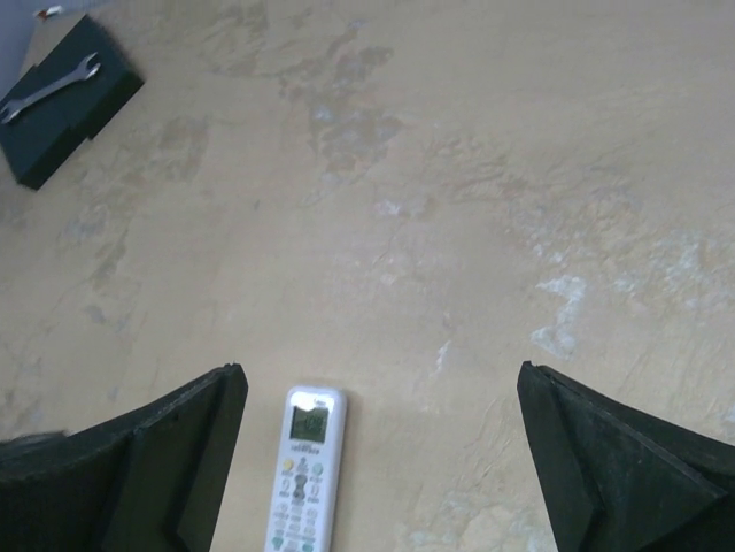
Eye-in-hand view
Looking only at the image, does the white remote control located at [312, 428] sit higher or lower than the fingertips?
lower
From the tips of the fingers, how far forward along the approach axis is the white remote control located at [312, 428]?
9.5 cm
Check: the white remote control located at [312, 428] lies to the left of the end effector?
yes
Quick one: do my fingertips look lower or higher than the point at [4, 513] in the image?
higher
